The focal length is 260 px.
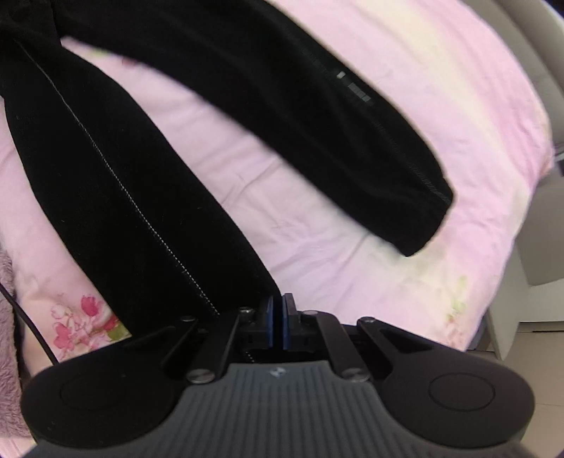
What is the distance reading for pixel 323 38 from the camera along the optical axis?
1.061ft

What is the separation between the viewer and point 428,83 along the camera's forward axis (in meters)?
0.38

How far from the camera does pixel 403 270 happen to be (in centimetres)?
28.8

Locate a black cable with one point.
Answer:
[31,324]

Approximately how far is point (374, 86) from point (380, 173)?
0.524ft

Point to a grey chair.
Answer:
(543, 229)

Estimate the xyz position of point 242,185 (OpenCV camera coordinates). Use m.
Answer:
(-0.036, -0.048, 0.244)

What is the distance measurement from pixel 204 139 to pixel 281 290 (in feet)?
0.54

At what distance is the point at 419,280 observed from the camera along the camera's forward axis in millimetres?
293

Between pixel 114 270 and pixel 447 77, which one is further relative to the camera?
pixel 447 77

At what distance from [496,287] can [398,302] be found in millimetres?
298

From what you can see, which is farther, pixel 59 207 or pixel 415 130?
pixel 415 130

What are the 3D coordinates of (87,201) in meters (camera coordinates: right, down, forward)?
(-0.167, -0.030, 0.182)

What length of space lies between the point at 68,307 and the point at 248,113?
0.841 feet

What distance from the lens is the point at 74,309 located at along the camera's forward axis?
0.17 metres

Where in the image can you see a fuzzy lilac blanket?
(7, 334)

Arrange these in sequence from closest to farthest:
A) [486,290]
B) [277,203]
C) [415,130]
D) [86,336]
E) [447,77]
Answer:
1. [86,336]
2. [277,203]
3. [415,130]
4. [486,290]
5. [447,77]

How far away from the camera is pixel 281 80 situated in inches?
10.49

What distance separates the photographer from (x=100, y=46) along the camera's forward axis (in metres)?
0.20

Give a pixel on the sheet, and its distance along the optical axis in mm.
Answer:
[317, 229], 263 mm

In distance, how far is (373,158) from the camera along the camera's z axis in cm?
27.9
